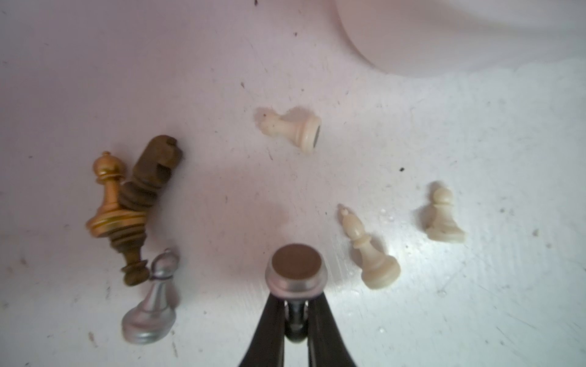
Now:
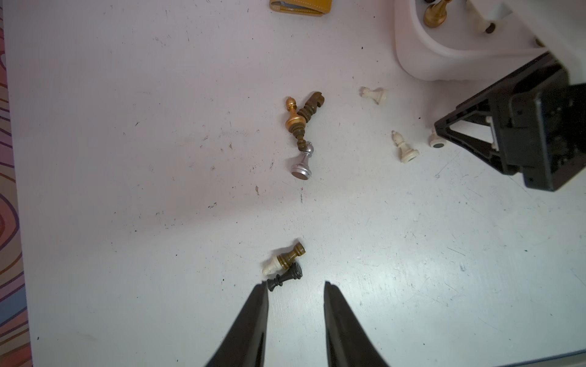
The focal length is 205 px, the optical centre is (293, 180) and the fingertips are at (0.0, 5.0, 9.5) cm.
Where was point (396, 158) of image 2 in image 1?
[354, 262]
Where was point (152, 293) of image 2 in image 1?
out of view
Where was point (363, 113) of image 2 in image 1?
[274, 169]
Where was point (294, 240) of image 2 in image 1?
out of view
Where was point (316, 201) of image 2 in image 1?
[203, 353]
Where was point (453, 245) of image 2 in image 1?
out of view
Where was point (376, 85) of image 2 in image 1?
[295, 100]
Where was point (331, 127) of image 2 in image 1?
[210, 206]
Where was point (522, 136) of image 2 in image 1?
out of view
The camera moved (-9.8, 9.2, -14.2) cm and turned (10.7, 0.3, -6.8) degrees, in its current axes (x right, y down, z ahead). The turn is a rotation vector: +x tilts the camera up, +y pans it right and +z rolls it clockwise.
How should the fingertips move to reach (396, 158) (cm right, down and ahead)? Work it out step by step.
Same point in image 1: (354, 262)
Lens distortion: small
Without the rotation = (354, 262) rotated by (-10.7, -0.3, 6.8) degrees = (346, 318)
Disparity in y = 318 - 158 = 160 px
Pixels from centre = 318 - 180 = 138 px
Depth = (focal length * move down - pixels from centre * move ahead) / disparity = (205 * 9.2 - 138 * (-14.2)) / 160 = (1886 - (-1959.6)) / 160 = 3845.6 / 160 = 24.0 cm
Right of the camera ≈ 12.0 cm
Down from the camera ≈ -2.4 cm
From the fingertips = (right, down, depth) - fingertips = (12.0, -2.4, 24.0) - (0.0, 5.0, 9.5) = (12.0, -7.4, 14.5) cm
Is that point where the fingertips would close? no
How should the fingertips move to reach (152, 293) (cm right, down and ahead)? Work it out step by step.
Same point in image 1: out of view, so can't triangulate
Depth by eye ≈ 25.5 cm
Right of the camera ≈ -17.7 cm
Down from the camera ≈ 13.2 cm
From the fingertips = (right, down, depth) - fingertips = (-17.7, 13.2, 25.5) - (0.0, 5.0, 9.5) = (-17.7, 8.2, 16.0) cm
Is that point where the fingertips would close? no
